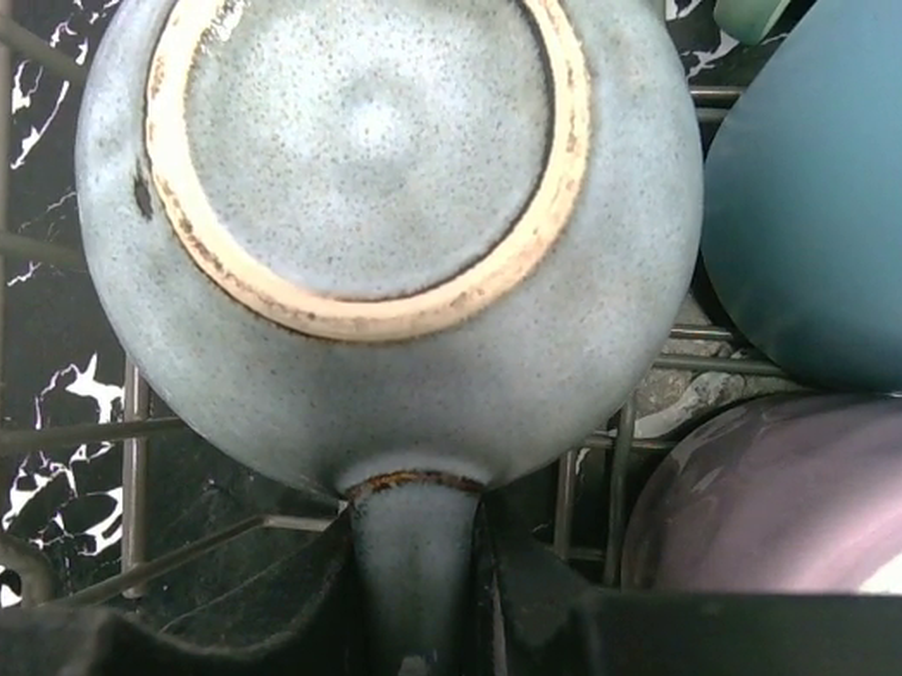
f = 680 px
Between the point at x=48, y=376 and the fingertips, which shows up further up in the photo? The point at x=48, y=376.
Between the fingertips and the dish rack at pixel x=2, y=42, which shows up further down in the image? The fingertips.
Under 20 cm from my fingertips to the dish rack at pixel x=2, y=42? Yes.
